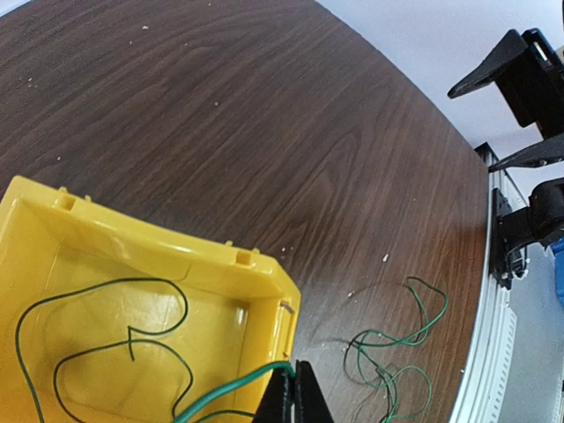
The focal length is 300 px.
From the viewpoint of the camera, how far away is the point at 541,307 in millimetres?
453

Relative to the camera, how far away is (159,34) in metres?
0.26

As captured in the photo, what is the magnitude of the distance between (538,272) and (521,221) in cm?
22.5

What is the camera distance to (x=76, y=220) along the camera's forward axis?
0.11 m

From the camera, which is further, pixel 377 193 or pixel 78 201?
pixel 377 193

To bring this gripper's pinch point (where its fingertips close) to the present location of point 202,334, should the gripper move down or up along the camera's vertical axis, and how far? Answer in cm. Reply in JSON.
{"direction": "down", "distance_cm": 2.4}

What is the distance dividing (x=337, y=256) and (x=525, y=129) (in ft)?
1.76

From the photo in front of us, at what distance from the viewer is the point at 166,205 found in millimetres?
207

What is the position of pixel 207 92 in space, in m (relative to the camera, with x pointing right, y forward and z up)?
(-0.079, 0.259, 0.123)

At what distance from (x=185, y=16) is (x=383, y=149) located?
0.970 feet

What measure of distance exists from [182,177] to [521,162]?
0.847 ft

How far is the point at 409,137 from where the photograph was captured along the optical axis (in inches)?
15.30

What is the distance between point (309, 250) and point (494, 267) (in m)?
0.33

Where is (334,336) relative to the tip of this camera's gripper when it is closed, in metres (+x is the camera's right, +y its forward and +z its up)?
(0.036, 0.139, -0.043)

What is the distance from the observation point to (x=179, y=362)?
6.75 inches

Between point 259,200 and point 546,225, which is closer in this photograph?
point 259,200

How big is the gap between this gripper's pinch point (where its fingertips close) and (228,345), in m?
0.11

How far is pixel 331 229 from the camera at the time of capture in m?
0.27

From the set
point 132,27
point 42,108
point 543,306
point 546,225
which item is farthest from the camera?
point 543,306

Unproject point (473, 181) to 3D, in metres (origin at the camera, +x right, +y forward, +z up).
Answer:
(0.321, 0.447, 0.069)

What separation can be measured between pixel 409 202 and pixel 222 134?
0.23 metres

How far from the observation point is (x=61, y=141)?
181mm

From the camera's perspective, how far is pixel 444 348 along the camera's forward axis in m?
0.28

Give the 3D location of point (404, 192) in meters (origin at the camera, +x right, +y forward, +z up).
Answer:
(0.138, 0.337, 0.034)

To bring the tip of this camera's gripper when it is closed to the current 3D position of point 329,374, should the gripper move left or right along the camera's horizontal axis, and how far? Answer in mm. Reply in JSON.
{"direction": "right", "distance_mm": 31}

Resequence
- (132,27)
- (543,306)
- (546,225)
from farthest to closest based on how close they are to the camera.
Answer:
(543,306)
(546,225)
(132,27)
